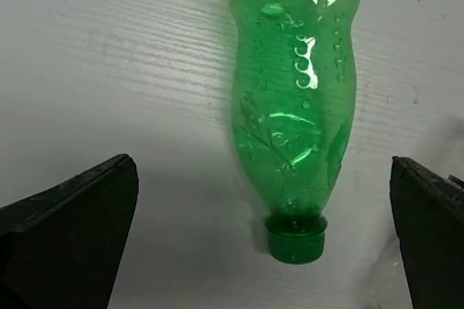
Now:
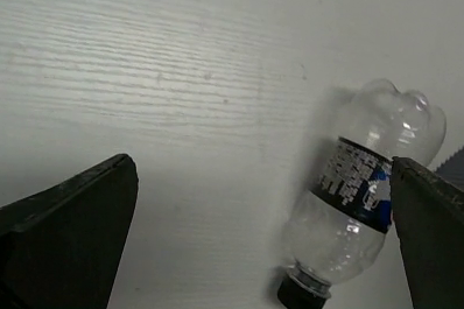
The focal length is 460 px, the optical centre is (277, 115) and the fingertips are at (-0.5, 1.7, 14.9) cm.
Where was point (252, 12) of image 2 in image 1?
[364, 23]
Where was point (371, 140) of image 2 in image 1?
out of view
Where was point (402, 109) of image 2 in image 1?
out of view
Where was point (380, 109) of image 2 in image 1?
out of view
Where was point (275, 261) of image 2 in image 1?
[356, 305]
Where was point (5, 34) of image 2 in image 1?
[102, 23]
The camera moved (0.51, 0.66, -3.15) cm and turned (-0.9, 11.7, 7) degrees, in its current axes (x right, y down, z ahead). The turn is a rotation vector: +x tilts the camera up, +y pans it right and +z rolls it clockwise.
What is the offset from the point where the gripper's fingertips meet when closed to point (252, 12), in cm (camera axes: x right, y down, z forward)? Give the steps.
Match in image 1: (364, 23)
Lens distortion: small
With the camera's turn undone = (364, 23) rotated by (0.9, -11.7, -7) degrees = (257, 13)
Shift in x = 257 - 252 = 5 px, too small to triangulate
Estimated depth ≈ 29.9 cm
Right of the camera = (x - centre x) × depth / focal length = (252 - 277) × 29.9 / 460 = -1.6 cm
Down from the camera = (y - centre y) × depth / focal length = (12 - 115) × 29.9 / 460 = -6.7 cm
From the fingertips = (right, down, depth) - fingertips = (-1.6, -6.7, 29.9) - (-0.5, 1.7, 14.9) = (-1.1, -8.4, 15.0) cm
Is that point where the fingertips would close? no
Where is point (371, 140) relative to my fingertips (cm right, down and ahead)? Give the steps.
Match in image 1: out of view, so can't triangulate
Estimated depth ≈ 27.7 cm
Right of the camera = (x - centre x) × depth / focal length = (371 - 277) × 27.7 / 460 = 5.7 cm
Down from the camera = (y - centre y) × depth / focal length = (140 - 115) × 27.7 / 460 = 1.5 cm
From the fingertips = (right, down, depth) - fingertips = (5.7, 1.5, 27.7) - (-0.5, 1.7, 14.9) = (6.2, -0.2, 12.8) cm
Is that point where the fingertips would close? no
